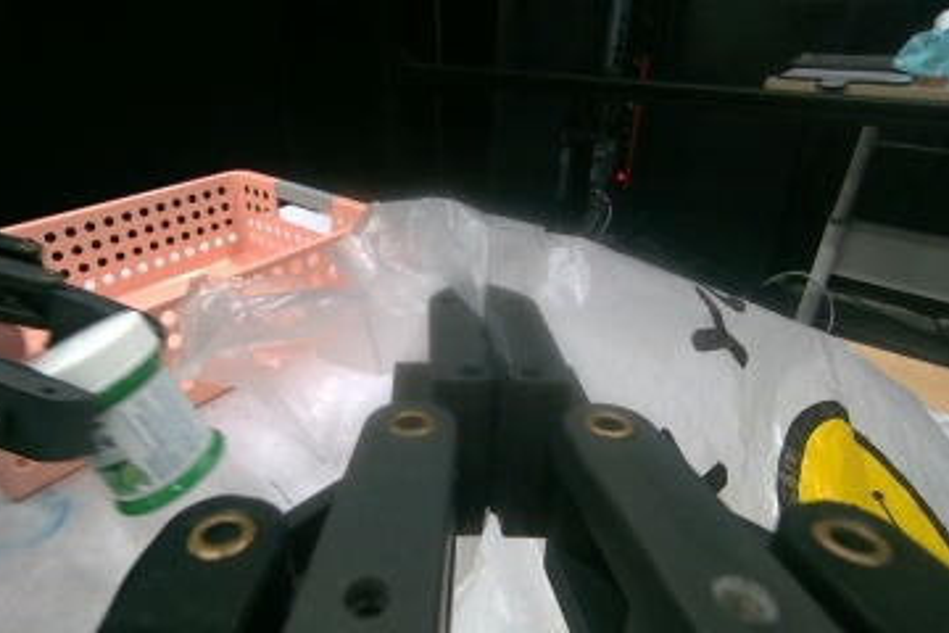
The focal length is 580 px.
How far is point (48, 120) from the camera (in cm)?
94.5
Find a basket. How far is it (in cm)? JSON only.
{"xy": [235, 222], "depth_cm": 55.4}
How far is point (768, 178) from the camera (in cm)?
157.7
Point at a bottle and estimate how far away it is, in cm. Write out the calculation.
Pixel: (154, 441)
Endpoints: (82, 331), (182, 492)
Apparent span = sqrt((182 - 82)^2 + (492 - 331)^2) = 190 px
Physical span: about 5.8 cm
Distance = focal length * physical span / apparent span = 580 * 5.8 / 190 = 17.7 cm
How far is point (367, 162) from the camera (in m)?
1.59
